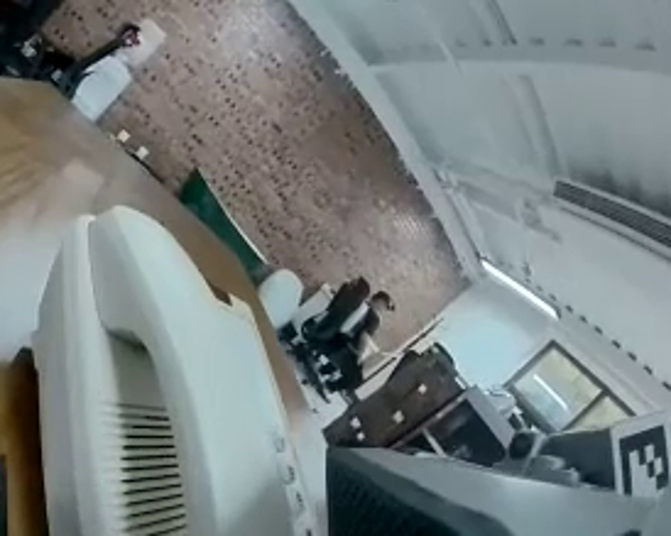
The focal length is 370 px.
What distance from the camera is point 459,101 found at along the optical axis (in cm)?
322.1

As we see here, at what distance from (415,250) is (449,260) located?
0.619 metres

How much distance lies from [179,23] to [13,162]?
3305 millimetres

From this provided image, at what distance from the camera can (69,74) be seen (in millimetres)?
1721

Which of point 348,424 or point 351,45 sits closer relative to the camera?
point 348,424

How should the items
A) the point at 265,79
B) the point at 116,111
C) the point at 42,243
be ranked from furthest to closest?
the point at 265,79 > the point at 116,111 > the point at 42,243

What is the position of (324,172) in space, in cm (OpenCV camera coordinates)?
(-8.4, -97.4, 384.4)

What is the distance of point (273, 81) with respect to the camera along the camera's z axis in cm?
323.3

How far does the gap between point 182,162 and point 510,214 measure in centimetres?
311.9

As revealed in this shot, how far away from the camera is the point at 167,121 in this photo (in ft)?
9.635

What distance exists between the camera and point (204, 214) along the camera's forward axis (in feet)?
9.530

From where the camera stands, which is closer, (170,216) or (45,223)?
(45,223)

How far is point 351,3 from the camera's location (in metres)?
3.119

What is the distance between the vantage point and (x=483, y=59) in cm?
242.0

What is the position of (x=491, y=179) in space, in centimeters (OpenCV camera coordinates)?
(147.7, -79.3, 360.6)

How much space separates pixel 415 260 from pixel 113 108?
3.820 m

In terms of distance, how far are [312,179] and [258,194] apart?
581mm

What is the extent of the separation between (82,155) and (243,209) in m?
3.299

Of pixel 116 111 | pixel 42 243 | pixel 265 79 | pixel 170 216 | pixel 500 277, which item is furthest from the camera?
pixel 500 277

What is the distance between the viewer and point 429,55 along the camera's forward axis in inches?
115.07

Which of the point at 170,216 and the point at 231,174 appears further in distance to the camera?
the point at 231,174

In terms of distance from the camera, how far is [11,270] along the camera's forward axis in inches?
6.07

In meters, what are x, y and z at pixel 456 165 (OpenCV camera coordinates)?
(1.290, -1.039, 4.010)
